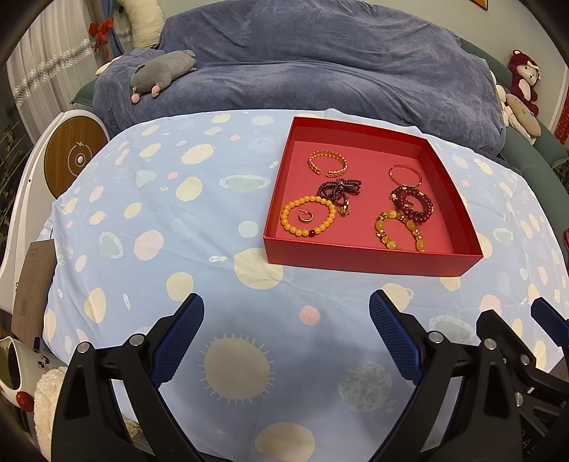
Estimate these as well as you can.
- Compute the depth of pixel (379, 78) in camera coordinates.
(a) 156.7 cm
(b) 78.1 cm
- (b)
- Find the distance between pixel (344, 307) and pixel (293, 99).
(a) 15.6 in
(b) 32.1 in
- (b)
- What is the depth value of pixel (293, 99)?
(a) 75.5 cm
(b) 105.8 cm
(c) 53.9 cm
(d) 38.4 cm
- (a)
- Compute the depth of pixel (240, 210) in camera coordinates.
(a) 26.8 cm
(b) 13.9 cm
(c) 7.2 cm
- (a)
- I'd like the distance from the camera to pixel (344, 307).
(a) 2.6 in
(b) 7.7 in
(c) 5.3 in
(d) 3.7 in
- (b)
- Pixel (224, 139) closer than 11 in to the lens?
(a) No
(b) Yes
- (a)
